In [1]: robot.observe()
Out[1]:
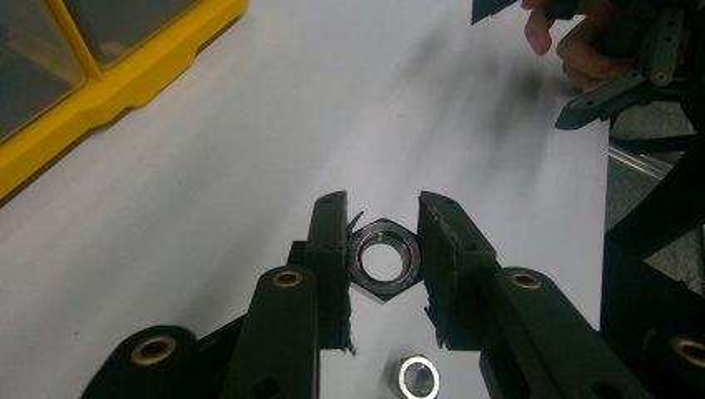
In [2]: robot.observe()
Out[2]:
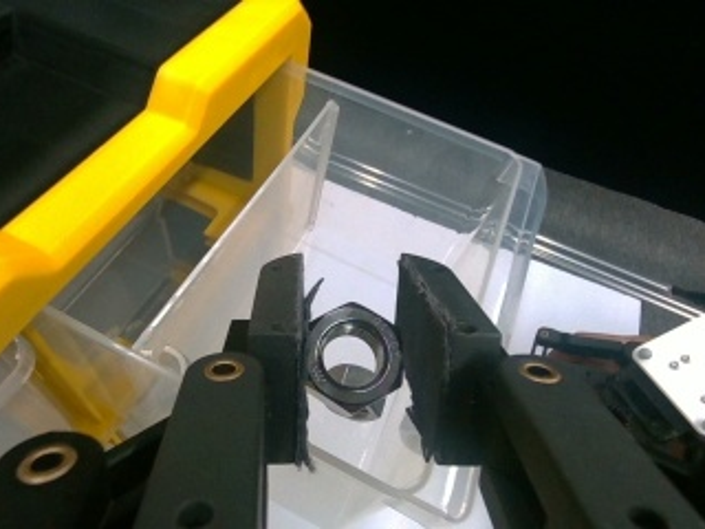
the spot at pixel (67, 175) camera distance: 10.8 cm
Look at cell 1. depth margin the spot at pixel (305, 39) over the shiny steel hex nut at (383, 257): 7.9 cm
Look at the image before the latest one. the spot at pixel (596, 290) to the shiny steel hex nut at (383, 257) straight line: 13.9 cm
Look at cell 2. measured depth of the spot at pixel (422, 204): 19.2 cm
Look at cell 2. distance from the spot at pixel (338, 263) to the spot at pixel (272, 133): 29.2 cm
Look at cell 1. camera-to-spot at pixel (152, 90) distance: 22.7 cm
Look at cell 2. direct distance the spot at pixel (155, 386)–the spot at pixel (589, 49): 131.9 cm
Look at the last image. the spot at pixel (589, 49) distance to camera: 116.0 cm
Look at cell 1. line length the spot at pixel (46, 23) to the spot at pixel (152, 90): 6.3 cm
